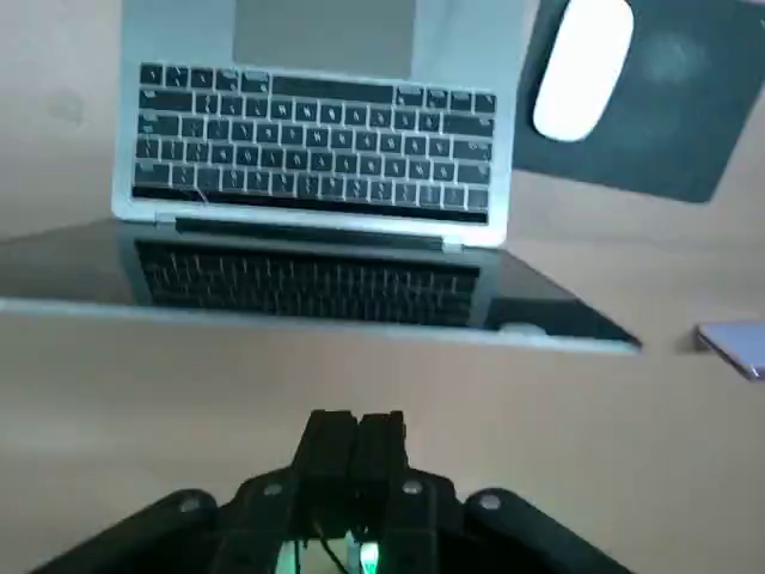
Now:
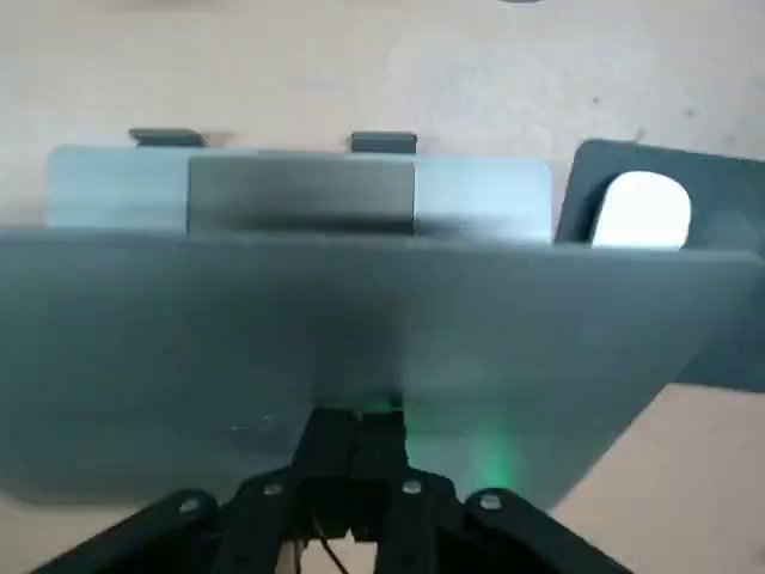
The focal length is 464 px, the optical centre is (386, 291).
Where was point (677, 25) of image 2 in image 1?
out of view
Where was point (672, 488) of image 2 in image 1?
[608, 281]
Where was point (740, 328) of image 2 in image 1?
[668, 138]
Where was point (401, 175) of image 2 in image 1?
out of view
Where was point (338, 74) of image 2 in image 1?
out of view
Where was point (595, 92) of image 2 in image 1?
out of view
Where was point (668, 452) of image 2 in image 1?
[607, 248]
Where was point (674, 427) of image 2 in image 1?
[612, 226]
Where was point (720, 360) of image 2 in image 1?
[651, 167]
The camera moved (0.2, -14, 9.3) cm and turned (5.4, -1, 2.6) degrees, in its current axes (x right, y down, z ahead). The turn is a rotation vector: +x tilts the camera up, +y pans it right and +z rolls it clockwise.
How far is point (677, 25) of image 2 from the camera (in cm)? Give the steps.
Match in image 1: out of view, so can't triangulate
Estimated depth ~ 28.2 cm
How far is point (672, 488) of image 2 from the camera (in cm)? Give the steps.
Match in image 1: (608, 281)
Lens distortion: small
With the camera's turn undone = (608, 281) rotated by (-5.4, 1, -2.6) degrees = (619, 315)
Parallax in y = 315 - 488 = -173 px
Pixels from centre = 315 - 291 = 24 px
Depth = (focal length * move down - pixels from centre * move ahead) / parallax = (464 * (-14) - 24 * 9.3) / (-173) = (-6496 - 223.2) / (-173) = -6719.2 / (-173) = 38.8 cm
